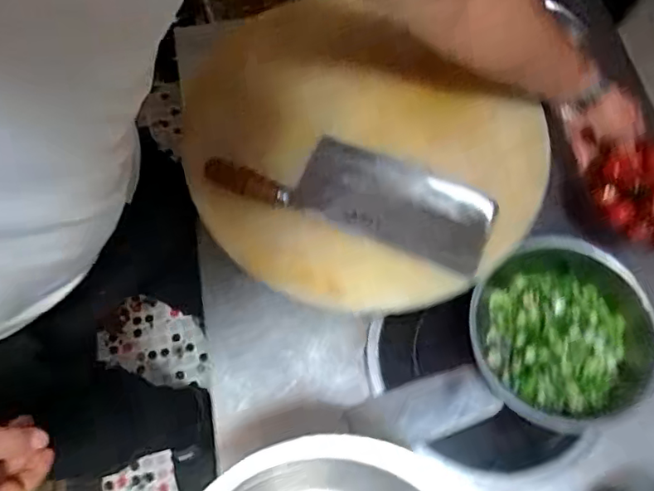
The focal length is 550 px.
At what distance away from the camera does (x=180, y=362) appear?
152.4 cm

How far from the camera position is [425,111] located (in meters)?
0.722

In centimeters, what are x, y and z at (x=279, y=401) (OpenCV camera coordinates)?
(-6.1, 20.1, 71.2)

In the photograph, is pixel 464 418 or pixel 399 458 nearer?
pixel 399 458

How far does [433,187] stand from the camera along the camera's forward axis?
0.681 m

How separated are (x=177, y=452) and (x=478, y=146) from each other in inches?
43.66

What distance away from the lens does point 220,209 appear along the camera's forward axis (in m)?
0.647

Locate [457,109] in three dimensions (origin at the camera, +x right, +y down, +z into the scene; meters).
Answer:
(0.164, -0.169, 0.687)

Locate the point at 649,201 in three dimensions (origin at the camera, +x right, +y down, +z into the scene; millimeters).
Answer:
(428, -58, 730)

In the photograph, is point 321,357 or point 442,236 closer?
point 442,236

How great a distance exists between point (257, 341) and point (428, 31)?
43.3cm

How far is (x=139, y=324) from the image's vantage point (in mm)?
1569

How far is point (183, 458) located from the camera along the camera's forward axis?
1.353 meters

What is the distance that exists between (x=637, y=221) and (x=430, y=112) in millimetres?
311

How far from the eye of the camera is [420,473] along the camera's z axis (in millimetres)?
424

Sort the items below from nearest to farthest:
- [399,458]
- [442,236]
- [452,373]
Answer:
[399,458] → [442,236] → [452,373]

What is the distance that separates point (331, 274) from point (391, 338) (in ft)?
0.694

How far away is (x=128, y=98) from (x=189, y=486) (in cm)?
116.5

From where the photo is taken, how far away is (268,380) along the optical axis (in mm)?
714

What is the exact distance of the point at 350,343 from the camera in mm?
739

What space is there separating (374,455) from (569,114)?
50.9cm

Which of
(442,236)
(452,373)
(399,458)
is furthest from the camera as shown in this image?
(452,373)
